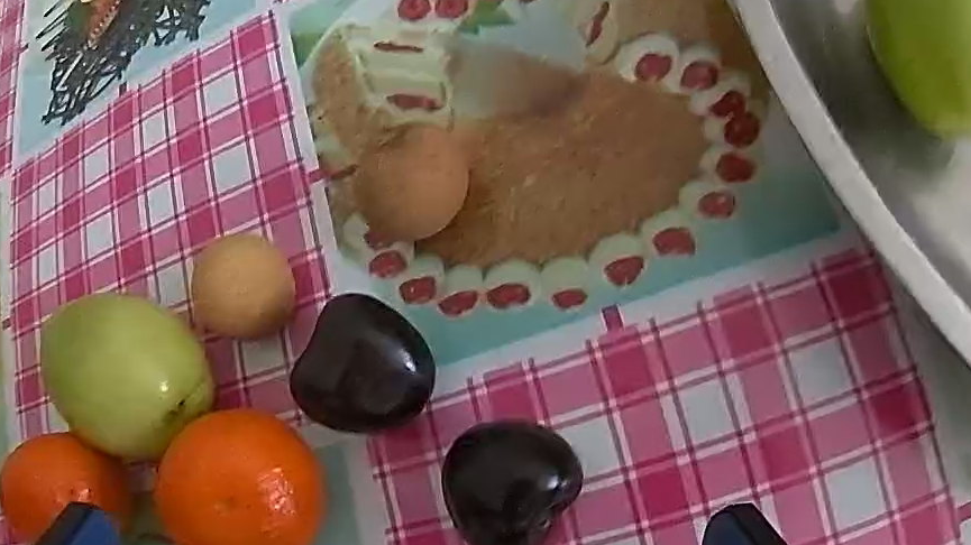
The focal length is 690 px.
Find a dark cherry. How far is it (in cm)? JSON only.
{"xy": [512, 480], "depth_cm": 12.3}
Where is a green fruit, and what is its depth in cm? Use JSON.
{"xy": [126, 373], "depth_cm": 14.6}
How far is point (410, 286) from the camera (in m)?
0.160
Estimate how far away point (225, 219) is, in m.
0.185
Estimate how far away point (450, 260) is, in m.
0.158
